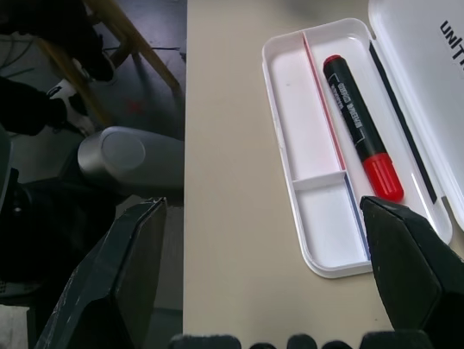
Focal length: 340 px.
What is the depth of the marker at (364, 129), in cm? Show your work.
Real size ≈ 1.6 cm
Endpoints: (351, 135), (374, 125)
Apparent size = √((374 - 351)² + (135 - 125)²) = 25 px
Depth = focal length × real size / apparent size = 340 × 1.6 / 25 = 21.8 cm
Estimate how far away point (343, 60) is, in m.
0.255
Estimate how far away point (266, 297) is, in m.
0.208
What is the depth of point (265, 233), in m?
0.227
